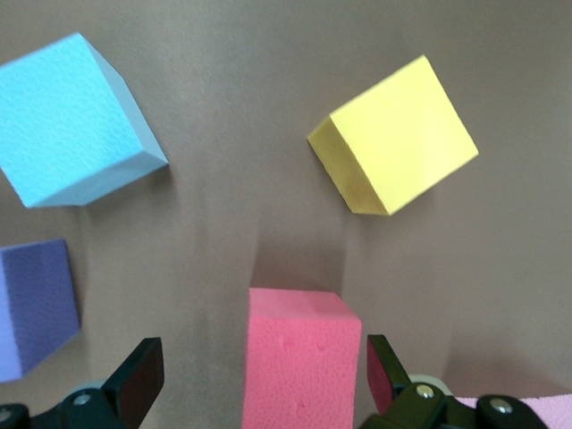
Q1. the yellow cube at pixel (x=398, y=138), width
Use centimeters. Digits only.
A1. 8.1

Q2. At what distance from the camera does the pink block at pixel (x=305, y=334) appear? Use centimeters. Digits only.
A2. 17.9

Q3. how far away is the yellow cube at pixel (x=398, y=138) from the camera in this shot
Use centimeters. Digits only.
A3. 17.9

